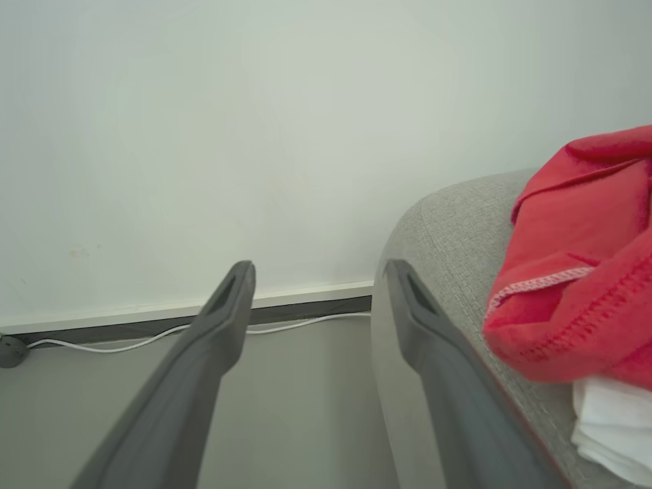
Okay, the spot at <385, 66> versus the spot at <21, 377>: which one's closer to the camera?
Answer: The spot at <385, 66>
